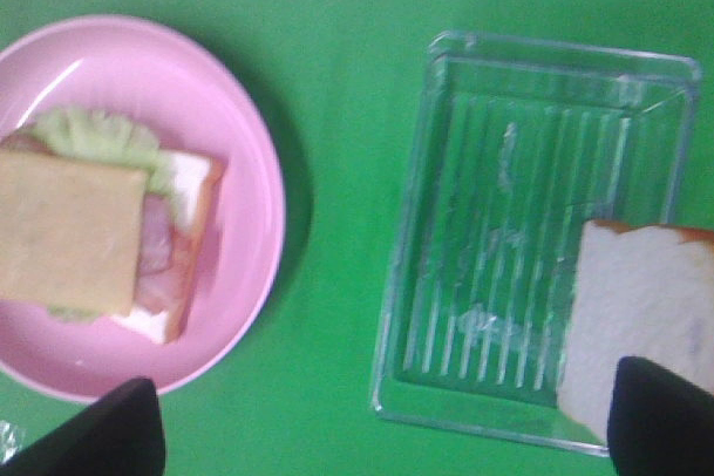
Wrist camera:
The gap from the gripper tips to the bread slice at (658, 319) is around 175 millimetres.
